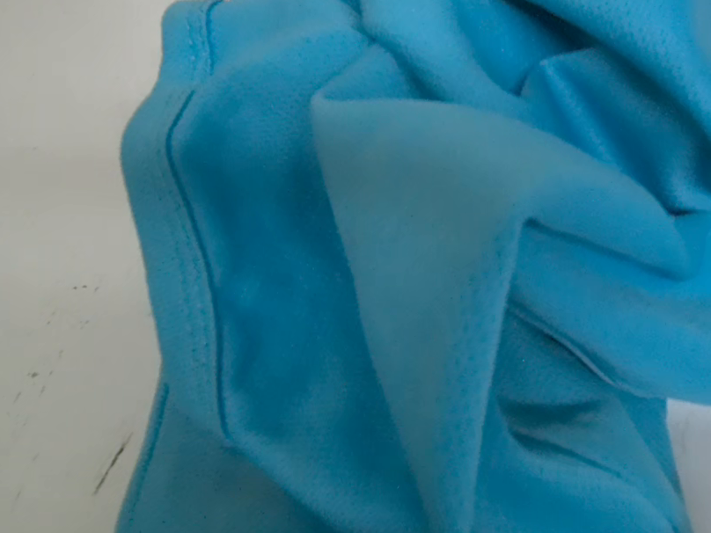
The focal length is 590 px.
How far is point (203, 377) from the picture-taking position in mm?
131

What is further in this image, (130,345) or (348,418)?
(130,345)

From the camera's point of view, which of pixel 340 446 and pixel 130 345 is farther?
pixel 130 345

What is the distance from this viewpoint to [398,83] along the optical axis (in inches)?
4.71

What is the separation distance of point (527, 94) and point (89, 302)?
13.9cm

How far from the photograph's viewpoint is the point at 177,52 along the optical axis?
160mm

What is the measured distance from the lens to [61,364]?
19.1 cm

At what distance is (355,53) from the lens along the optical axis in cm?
12.8

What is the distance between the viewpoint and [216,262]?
136 mm

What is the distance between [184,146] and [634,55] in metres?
0.093

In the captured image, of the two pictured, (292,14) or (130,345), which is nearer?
(292,14)

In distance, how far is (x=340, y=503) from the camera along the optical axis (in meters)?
0.112

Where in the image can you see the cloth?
[524,149]

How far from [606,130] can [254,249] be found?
0.258ft

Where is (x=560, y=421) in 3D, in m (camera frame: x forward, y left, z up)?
(0.097, -0.035, -0.025)

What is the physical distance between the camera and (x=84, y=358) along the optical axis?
0.622ft

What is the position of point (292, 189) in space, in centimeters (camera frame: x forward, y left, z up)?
(13.6, 1.1, 1.5)

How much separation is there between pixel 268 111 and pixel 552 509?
94mm
